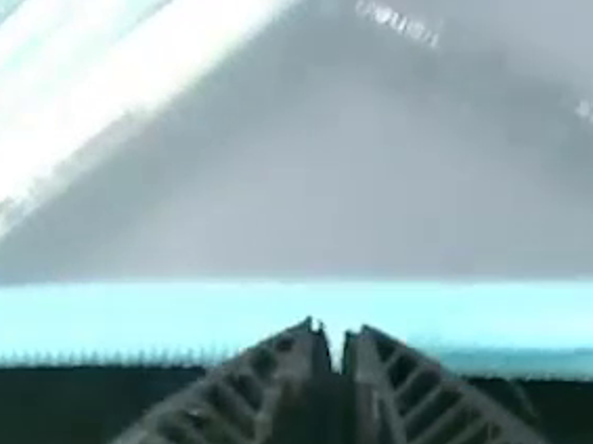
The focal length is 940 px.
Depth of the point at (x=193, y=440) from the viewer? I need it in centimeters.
approximately 10.9 cm
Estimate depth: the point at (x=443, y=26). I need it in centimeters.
approximately 18.3 cm
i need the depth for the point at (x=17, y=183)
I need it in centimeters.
approximately 17.7 cm
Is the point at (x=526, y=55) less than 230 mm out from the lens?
yes
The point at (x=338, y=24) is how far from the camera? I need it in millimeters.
approximately 184 mm
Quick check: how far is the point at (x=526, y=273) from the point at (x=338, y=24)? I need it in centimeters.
approximately 6.1 cm
